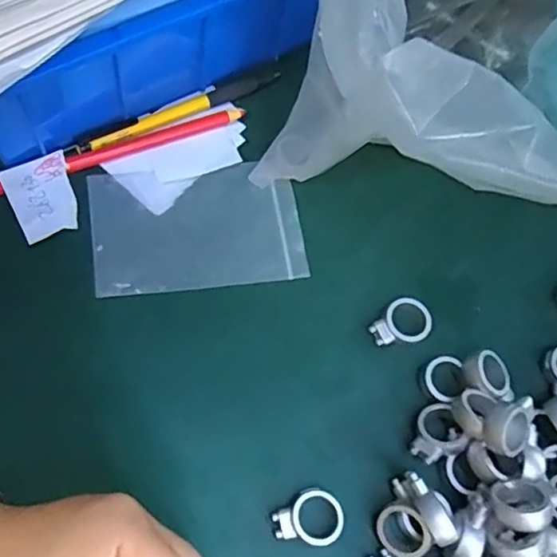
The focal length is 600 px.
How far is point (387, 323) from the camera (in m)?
0.334
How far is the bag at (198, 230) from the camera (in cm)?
36.1
